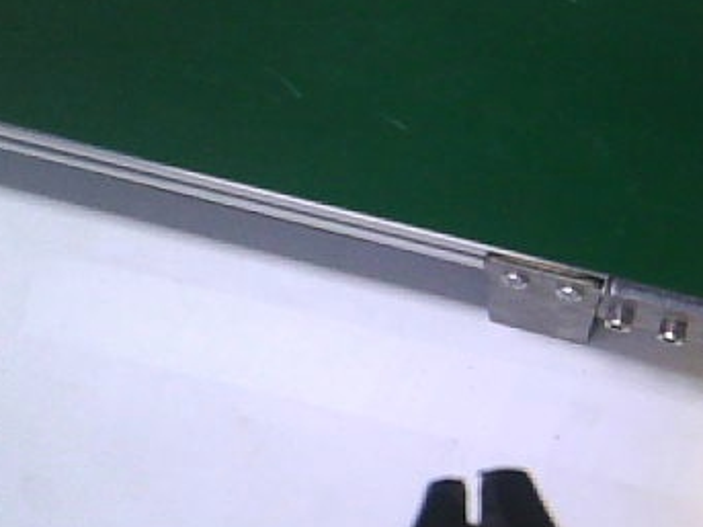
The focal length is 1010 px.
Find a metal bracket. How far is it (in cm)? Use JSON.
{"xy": [544, 298], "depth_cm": 29.3}
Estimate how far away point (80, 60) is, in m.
0.297
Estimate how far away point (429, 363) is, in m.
0.338
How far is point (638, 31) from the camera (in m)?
0.294
